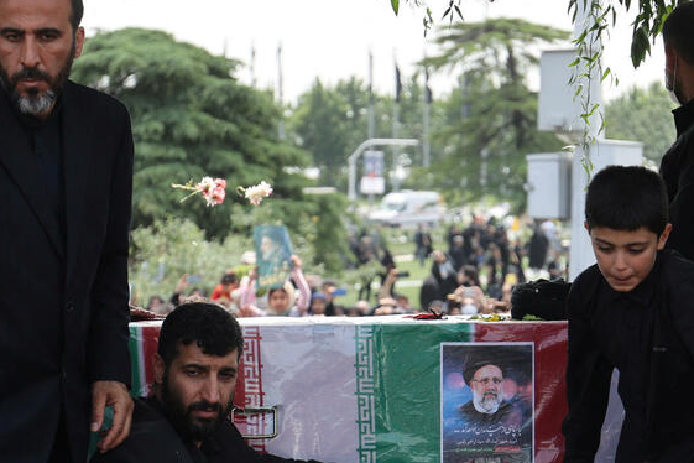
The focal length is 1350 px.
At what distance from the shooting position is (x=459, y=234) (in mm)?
31835

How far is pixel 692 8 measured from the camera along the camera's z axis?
169 inches

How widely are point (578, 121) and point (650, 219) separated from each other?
4.70 metres

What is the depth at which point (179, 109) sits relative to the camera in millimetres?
27715

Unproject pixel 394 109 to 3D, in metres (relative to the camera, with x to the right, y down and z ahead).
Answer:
(2.78, -7.17, 79.69)

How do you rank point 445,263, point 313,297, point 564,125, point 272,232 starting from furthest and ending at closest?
point 445,263
point 313,297
point 272,232
point 564,125

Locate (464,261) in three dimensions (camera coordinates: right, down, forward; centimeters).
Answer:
(267, 69, 3061)

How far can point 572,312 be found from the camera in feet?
12.4

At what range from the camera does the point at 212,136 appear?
27915 mm

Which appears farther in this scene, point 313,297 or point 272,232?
point 313,297

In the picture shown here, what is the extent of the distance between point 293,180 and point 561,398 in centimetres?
2461

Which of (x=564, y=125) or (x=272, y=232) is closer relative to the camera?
(x=564, y=125)

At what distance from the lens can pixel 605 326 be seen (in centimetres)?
368

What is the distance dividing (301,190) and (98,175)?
83.8 feet

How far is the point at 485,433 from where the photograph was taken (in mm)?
4249

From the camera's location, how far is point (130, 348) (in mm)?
4241

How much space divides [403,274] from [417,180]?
469 inches

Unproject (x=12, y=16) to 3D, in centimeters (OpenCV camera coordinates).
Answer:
(-80, -51, 326)

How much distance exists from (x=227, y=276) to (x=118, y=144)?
12.0 meters

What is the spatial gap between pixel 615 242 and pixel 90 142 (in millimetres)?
1382

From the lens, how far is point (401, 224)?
200ft

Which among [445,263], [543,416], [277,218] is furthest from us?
[277,218]
